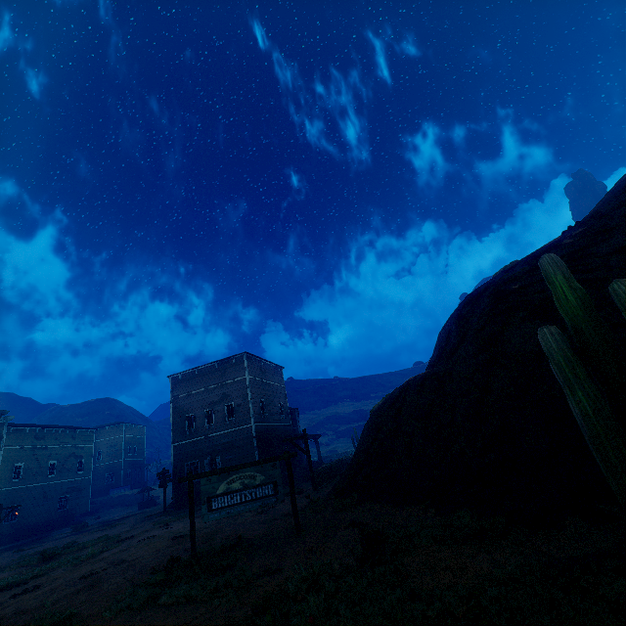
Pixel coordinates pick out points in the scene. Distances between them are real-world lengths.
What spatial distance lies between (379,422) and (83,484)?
46.5 meters

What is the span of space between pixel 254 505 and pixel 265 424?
61.5ft

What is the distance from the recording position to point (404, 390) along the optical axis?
11.6 metres

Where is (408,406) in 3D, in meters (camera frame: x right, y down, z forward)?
(3.33, 3.26, 10.92)

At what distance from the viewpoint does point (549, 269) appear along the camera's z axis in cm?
498

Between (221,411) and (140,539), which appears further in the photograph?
(221,411)

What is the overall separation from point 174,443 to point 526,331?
92.3 feet

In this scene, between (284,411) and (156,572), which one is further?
(284,411)

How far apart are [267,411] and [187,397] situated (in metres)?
7.32

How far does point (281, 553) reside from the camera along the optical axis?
770cm

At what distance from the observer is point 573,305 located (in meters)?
4.66

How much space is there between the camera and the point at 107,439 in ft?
181

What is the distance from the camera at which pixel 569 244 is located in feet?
35.4

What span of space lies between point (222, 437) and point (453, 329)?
20.8 metres

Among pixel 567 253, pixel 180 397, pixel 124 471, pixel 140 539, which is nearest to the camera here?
pixel 567 253

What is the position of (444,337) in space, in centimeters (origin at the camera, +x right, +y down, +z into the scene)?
(597, 113, 1421)

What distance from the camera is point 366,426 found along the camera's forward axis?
13.9 meters

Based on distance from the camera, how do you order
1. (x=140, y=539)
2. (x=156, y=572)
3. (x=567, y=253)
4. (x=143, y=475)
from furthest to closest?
1. (x=143, y=475)
2. (x=140, y=539)
3. (x=567, y=253)
4. (x=156, y=572)

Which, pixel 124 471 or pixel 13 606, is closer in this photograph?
pixel 13 606

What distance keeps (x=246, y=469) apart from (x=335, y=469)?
13568 mm

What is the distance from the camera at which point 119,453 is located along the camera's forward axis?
5431cm

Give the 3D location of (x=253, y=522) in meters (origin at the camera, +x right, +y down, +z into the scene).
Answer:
(-2.35, 8.33, 12.42)

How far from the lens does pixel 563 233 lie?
12.8 m
